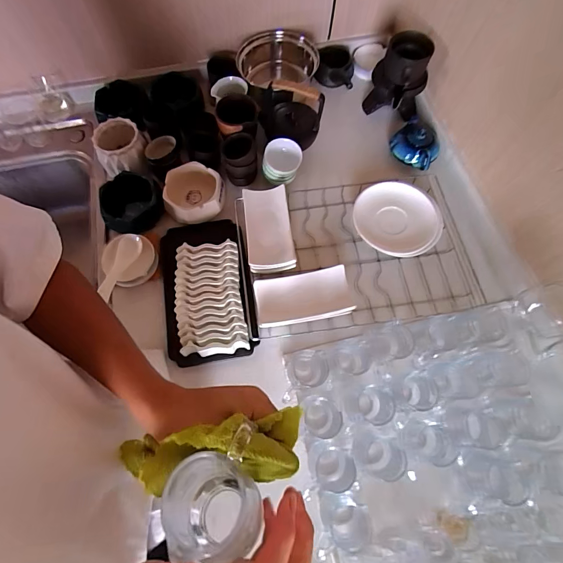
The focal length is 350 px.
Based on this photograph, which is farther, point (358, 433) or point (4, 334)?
point (358, 433)

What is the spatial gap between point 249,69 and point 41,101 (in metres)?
0.473

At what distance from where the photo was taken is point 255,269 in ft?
1.869

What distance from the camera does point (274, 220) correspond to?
0.602 meters

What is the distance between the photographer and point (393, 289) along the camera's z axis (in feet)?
2.048

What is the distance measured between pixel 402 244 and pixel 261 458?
0.470 meters

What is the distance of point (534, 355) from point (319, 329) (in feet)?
0.952

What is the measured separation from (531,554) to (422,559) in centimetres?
13.1

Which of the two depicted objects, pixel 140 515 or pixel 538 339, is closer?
pixel 140 515

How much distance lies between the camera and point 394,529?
504 millimetres

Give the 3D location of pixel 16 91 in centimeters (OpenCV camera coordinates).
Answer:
(-58.4, -41.8, 70.0)

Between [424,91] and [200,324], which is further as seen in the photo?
[424,91]

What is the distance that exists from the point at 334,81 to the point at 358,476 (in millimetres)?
758

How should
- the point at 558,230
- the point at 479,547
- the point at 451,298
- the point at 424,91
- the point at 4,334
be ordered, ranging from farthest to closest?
the point at 424,91 → the point at 451,298 → the point at 558,230 → the point at 479,547 → the point at 4,334

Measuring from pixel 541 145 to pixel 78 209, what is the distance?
97.9cm

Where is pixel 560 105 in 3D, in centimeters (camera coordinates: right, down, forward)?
(37.4, -23.9, 47.4)

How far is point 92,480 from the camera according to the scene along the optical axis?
28.3cm

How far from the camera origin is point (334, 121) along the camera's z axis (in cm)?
76.3

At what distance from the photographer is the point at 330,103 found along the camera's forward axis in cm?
77.6

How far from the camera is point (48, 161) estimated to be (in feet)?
2.386

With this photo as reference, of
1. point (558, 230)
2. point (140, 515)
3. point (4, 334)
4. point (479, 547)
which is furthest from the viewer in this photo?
point (558, 230)

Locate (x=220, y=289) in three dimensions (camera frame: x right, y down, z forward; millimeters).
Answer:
(-102, 11, 568)

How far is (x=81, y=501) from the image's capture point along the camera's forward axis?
0.268 m
